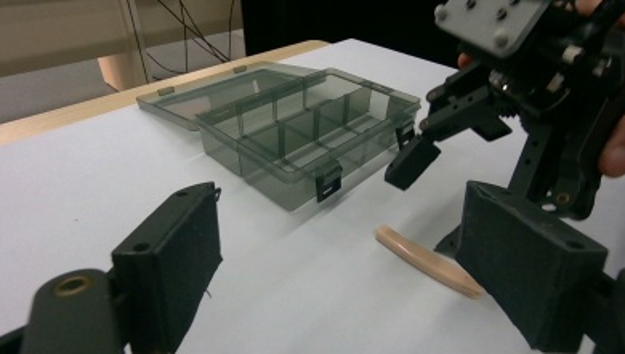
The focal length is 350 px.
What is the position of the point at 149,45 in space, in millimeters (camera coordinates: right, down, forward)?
(-725, -587, 1545)

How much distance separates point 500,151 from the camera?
1.249 ft

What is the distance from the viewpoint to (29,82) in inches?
75.03

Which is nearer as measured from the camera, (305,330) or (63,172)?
(305,330)

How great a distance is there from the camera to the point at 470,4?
16.0 centimetres

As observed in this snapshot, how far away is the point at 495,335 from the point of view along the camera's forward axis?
206 millimetres

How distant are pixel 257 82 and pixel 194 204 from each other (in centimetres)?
43.4

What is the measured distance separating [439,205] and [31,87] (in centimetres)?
230.8

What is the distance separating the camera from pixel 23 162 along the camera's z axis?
0.32 m

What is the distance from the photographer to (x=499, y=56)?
5.80 inches

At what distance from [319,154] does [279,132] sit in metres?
0.05

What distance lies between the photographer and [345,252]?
0.833ft

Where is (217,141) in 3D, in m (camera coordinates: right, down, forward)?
(-0.088, -0.032, 0.321)

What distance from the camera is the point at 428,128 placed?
0.23 meters

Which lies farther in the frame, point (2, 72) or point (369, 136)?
point (2, 72)

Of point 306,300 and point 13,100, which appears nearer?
point 306,300

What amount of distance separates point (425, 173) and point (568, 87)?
0.18 m

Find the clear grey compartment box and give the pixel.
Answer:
(294,136)
